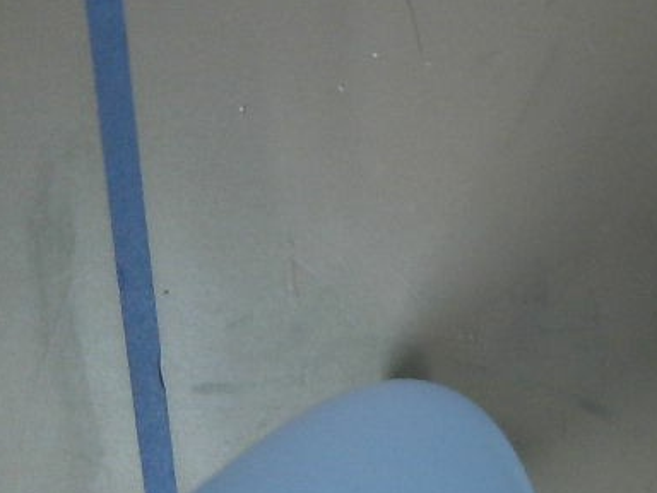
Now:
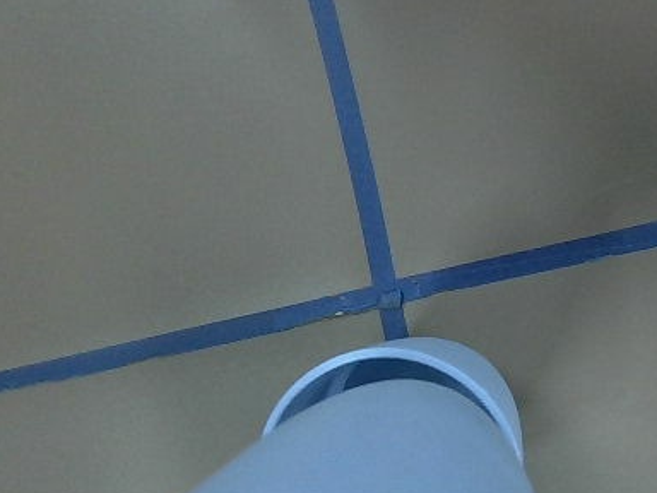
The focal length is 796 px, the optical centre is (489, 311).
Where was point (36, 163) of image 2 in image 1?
out of view
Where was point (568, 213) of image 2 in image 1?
out of view
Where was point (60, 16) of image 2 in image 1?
out of view
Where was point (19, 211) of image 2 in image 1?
out of view
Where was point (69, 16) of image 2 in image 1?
out of view
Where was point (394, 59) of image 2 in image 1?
out of view
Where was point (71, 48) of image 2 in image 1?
out of view
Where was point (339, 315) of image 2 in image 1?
out of view
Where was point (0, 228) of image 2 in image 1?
out of view
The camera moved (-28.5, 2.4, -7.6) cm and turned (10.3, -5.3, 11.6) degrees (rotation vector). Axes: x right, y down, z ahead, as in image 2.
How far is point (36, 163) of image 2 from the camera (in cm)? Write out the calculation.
Match in image 1: out of view, so can't triangulate
Depth by eye ≈ 33.7 cm
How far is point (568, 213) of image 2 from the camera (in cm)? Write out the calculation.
Match in image 1: out of view, so can't triangulate
Depth by eye ≈ 31.7 cm
